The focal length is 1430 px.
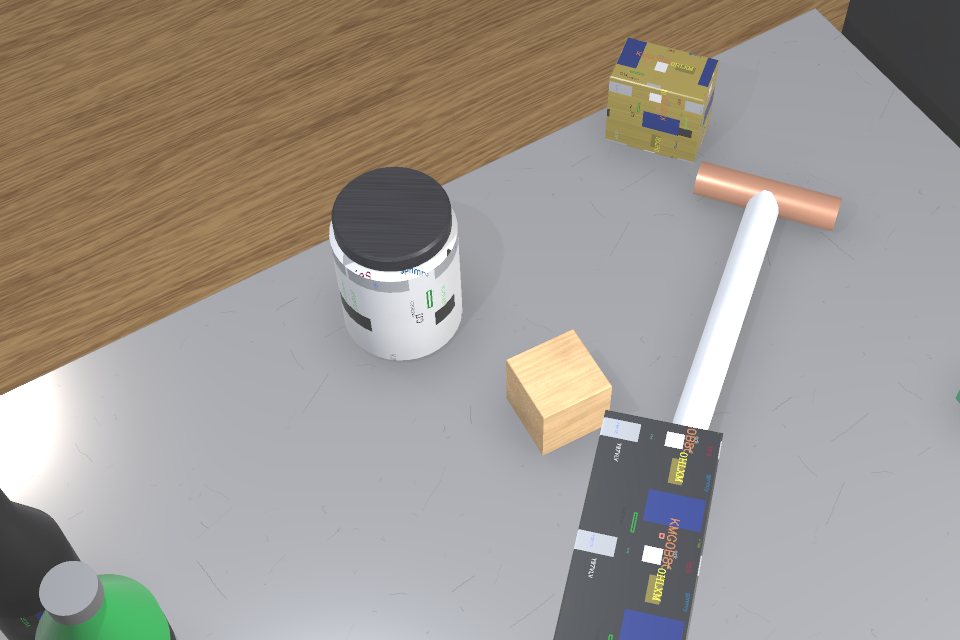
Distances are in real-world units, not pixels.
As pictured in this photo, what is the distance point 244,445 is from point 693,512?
46.1cm

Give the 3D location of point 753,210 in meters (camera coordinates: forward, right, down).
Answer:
(1.083, 0.208, -0.083)

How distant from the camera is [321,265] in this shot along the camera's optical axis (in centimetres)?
109.3

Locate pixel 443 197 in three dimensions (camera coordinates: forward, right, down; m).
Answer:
(0.967, -0.025, -0.083)

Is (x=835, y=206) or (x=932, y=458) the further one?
(x=835, y=206)

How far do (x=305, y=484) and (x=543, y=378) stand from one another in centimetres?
18.1

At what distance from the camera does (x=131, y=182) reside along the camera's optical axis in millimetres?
2077

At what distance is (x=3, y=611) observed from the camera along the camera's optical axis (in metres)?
0.810

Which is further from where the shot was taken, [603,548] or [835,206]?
[835,206]

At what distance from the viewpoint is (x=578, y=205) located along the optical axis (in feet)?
3.673

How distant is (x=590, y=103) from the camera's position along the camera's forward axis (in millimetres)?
2142

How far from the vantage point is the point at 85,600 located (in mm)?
724

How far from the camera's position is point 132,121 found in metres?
2.142

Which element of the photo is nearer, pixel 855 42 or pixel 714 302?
pixel 714 302

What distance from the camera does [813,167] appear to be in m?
1.135

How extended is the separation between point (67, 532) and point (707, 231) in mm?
521

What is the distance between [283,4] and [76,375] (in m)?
1.344
